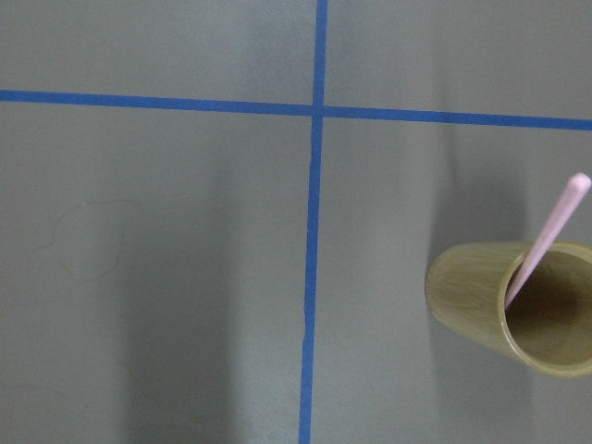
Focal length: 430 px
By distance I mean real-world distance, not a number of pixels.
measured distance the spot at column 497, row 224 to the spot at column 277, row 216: 20.2 cm
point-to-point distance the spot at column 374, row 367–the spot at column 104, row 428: 24.4 cm
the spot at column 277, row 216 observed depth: 39.1 cm
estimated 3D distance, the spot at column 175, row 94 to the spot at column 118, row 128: 6.0 cm
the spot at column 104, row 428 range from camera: 37.5 cm
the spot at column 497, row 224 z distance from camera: 39.3 cm
